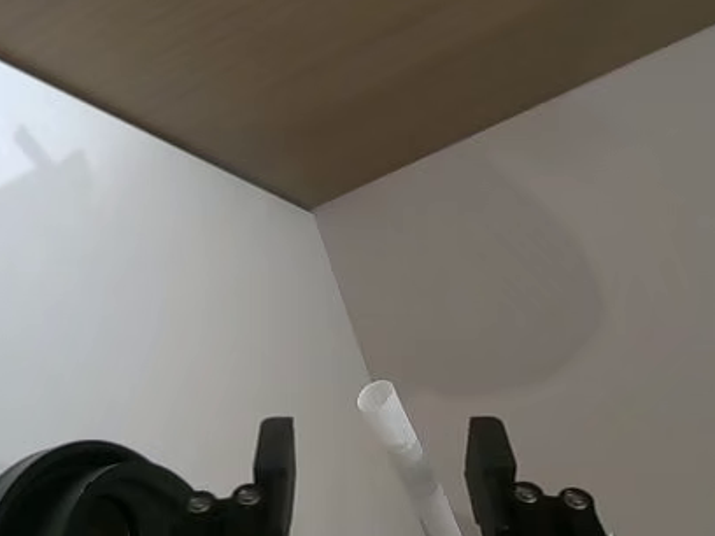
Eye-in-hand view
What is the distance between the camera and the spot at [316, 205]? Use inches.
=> 31.1
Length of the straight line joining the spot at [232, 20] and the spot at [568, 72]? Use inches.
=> 14.2
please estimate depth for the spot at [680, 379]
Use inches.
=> 24.9
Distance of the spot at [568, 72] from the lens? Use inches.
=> 25.5
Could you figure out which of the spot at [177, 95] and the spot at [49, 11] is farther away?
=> spot at [177, 95]
